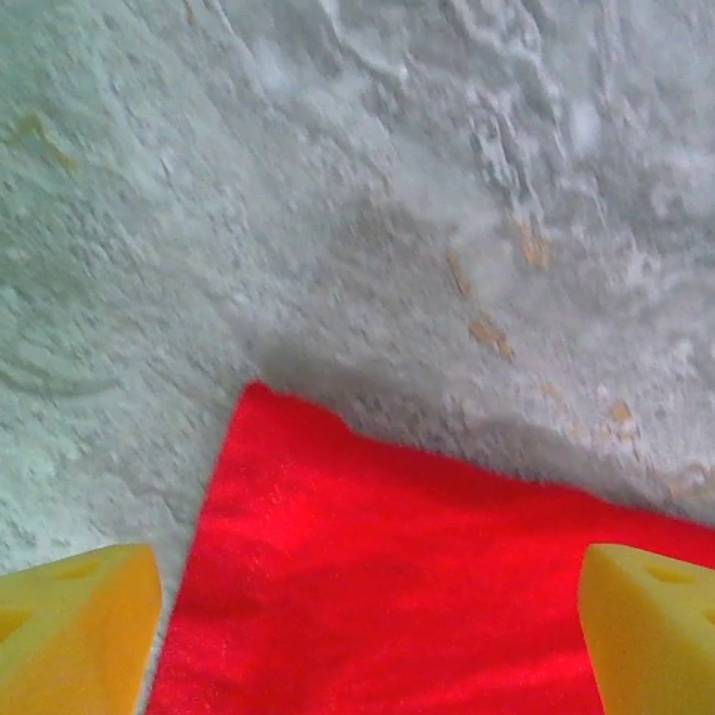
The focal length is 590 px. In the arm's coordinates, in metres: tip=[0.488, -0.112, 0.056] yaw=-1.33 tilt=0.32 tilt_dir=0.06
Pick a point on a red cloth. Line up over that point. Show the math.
Red cloth: at (371, 577)
Where the gripper would land: (359, 504)
Error right in the picture ~ 0.002 m
Error up in the picture ~ -0.017 m
Picture right, in the arm's axes = (cos(yaw), sin(yaw)) = (cos(-1.33), sin(-1.33)) = (0.238, -0.971)
Picture up, in the arm's axes = (-sin(yaw), cos(yaw)) = (0.971, 0.238)
Move = error right * picture right + error up * picture up = 0.002 * (0.238, -0.971) + (-0.017) * (0.971, 0.238) = (-0.016, -0.006) m
Goal = tip + move = (0.488, -0.112) + (-0.016, -0.006) = (0.472, -0.118) m
Length of the move = sqrt((-0.016)**2 + (-0.006)**2) = 0.017 m
Lined up to begin with (within 0.02 m)? 0.017 < 0.02, so yes
